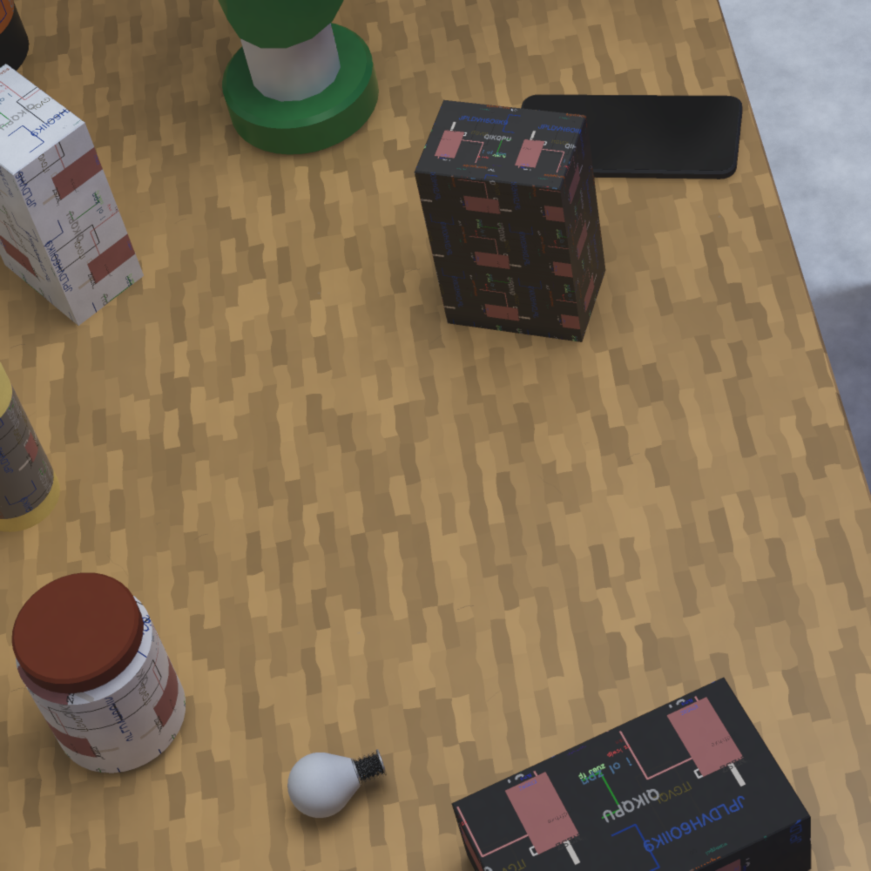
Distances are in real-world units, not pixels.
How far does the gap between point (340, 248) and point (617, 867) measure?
0.56m

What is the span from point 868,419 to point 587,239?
1013 millimetres

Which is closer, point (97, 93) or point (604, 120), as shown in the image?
point (604, 120)

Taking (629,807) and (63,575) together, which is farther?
(63,575)

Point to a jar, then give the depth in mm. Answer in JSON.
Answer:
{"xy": [98, 672], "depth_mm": 1211}

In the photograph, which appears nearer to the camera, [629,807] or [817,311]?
[629,807]

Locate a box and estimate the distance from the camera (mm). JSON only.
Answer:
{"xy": [512, 219], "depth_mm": 1359}

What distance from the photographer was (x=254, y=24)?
1488mm

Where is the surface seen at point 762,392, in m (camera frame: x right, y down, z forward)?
(0.213, -0.028, 1.395)

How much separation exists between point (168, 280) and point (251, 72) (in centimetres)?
17.2

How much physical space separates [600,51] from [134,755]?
656 mm

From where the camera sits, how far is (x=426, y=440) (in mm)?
1412

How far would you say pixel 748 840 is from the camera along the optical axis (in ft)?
3.73

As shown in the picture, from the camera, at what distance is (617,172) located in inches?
59.92

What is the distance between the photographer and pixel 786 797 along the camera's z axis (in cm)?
114.9

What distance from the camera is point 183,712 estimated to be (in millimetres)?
1303

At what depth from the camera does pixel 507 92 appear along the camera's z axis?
1.60 metres

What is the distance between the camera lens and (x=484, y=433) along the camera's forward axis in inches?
55.45

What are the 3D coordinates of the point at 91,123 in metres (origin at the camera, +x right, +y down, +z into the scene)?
(-0.264, -0.239, 1.642)
